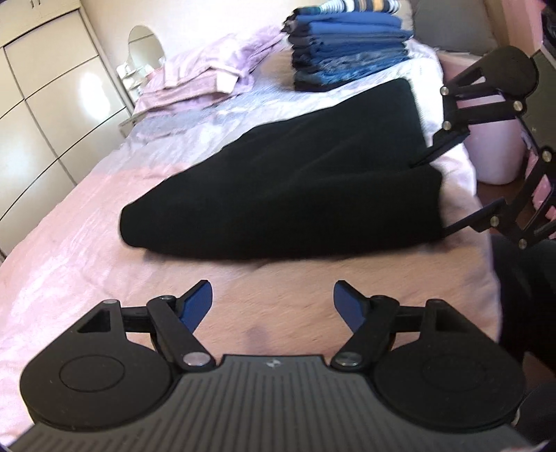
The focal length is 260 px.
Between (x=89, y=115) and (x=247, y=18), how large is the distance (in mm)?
1619

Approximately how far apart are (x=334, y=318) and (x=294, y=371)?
114mm

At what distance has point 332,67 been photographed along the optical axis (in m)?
0.554

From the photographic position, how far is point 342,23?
488mm

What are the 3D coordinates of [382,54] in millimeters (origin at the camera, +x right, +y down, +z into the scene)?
(289, -453, 544)

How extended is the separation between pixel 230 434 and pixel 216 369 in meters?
0.022

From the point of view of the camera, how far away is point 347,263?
0.194 metres

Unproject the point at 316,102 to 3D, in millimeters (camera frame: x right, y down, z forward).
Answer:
(87, -254, 500)

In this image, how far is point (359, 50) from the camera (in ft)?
1.765

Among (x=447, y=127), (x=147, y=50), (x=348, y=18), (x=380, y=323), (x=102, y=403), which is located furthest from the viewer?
(x=147, y=50)

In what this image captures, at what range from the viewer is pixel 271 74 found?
817 millimetres

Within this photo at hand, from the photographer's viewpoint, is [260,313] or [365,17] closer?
[260,313]

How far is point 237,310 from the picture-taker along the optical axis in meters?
0.202

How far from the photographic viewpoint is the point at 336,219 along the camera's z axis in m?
0.200

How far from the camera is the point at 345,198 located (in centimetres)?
19.7

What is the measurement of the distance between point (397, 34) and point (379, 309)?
2.562ft

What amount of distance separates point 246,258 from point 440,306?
0.605 ft

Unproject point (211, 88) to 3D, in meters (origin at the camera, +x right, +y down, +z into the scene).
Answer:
(-0.222, -0.472, 0.798)

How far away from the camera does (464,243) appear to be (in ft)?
0.508

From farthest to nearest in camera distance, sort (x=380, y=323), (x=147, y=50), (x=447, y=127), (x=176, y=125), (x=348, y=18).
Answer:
1. (x=147, y=50)
2. (x=176, y=125)
3. (x=348, y=18)
4. (x=447, y=127)
5. (x=380, y=323)

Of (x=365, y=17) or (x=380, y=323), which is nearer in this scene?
(x=380, y=323)

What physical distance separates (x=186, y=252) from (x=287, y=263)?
0.124 metres

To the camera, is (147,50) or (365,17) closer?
(365,17)
